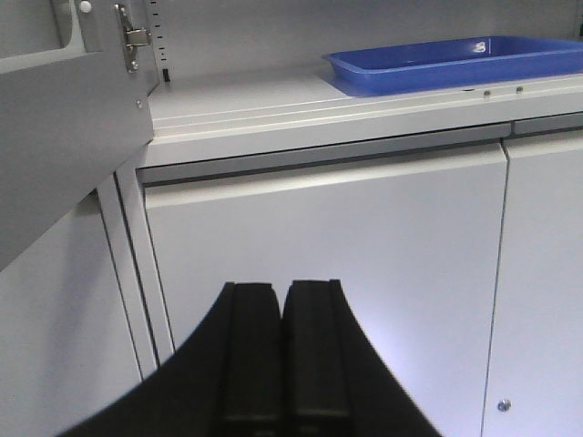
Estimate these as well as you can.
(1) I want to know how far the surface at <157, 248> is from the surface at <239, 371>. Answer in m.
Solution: Approx. 0.455 meters
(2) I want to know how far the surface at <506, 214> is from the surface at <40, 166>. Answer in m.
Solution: Approx. 0.516 meters
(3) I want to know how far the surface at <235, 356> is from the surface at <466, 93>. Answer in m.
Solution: Approx. 0.558 meters
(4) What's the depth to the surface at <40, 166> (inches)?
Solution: Approx. 9.8 inches
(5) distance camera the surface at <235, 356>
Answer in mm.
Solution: Approx. 83 millimeters
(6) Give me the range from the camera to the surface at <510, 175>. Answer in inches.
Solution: Approx. 21.8 inches
